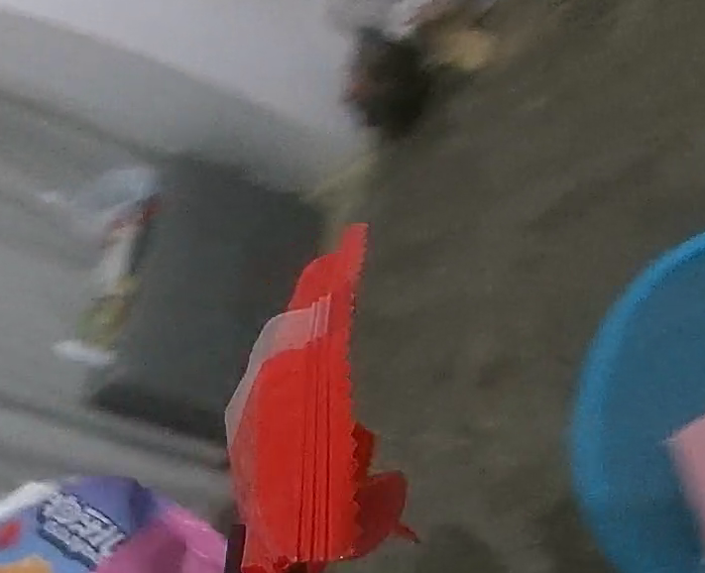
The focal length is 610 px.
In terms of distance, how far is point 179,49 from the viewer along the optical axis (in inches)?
49.68

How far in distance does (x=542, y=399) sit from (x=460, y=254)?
322mm

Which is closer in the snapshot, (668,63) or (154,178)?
(668,63)

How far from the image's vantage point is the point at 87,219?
1410mm

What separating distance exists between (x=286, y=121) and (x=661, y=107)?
865 millimetres

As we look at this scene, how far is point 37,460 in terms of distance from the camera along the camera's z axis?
1155 millimetres

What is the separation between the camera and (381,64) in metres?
1.210

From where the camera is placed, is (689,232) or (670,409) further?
(689,232)

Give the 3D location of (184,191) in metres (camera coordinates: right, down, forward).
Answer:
(-0.355, -0.212, 1.277)

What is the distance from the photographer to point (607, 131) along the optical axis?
803 mm

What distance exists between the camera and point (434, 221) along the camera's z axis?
3.596 feet

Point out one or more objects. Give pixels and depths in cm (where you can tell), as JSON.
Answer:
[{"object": "blue bin", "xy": [614, 441], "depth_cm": 46.6}, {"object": "red wrapper", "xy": [313, 441]}]

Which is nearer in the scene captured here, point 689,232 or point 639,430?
point 639,430

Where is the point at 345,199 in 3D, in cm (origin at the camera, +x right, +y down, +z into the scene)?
(-1.3, -20.5, 142.6)

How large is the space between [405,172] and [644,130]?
0.567m

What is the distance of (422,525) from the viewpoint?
0.836 meters

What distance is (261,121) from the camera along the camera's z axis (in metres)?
1.379

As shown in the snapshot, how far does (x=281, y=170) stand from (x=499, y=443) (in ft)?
3.166
